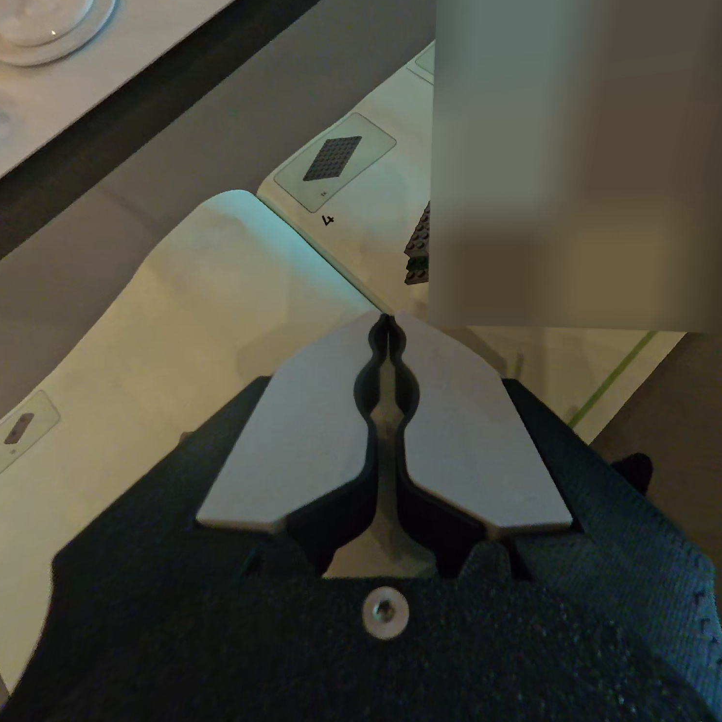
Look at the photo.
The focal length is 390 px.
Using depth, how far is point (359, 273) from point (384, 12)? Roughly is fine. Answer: Close to 6 in.
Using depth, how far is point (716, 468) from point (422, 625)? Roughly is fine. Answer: Close to 5 in.
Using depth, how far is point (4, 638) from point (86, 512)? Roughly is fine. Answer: Close to 2 in.
